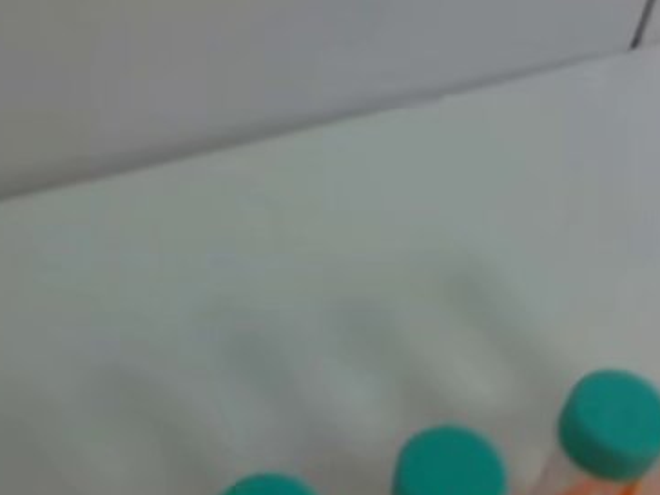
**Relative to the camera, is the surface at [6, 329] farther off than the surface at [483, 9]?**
nope

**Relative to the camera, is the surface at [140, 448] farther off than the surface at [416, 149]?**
nope

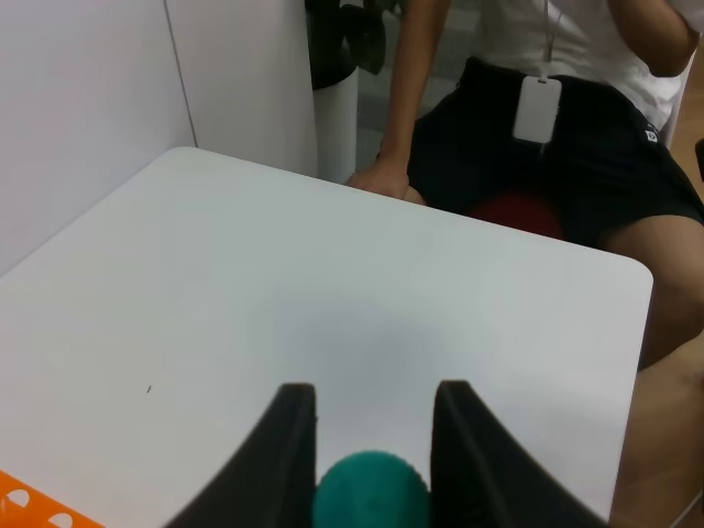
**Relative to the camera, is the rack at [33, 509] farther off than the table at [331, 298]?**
nope

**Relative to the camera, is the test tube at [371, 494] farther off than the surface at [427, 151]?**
nope

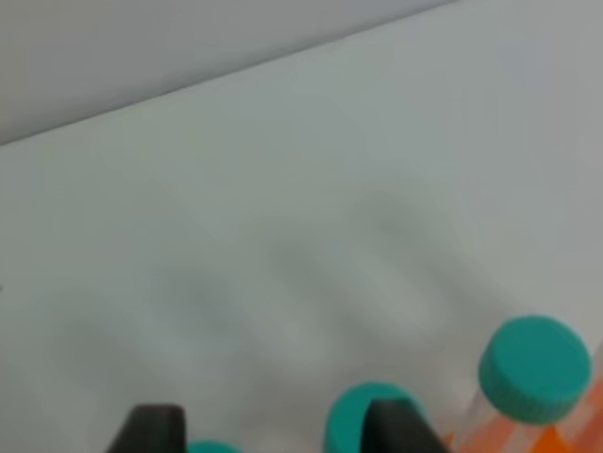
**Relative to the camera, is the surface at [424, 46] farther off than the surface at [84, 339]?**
yep

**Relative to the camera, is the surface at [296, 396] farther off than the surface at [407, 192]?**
nope

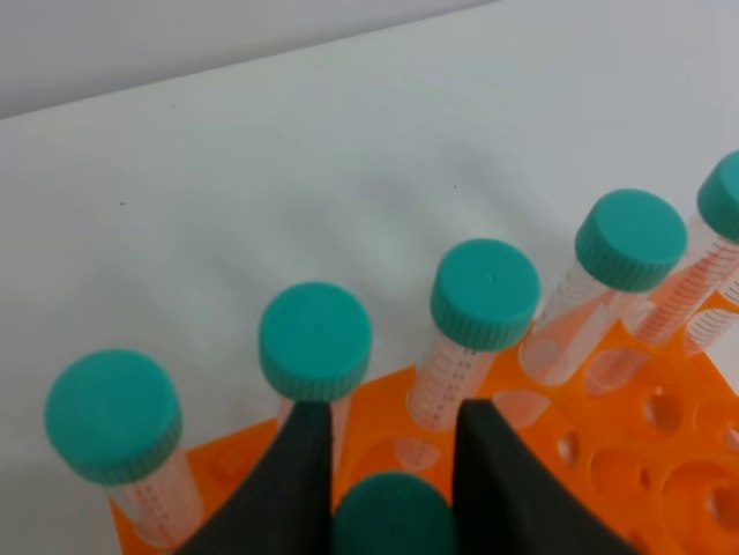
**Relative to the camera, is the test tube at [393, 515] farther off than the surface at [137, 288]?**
nope

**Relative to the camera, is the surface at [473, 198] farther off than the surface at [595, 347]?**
yep

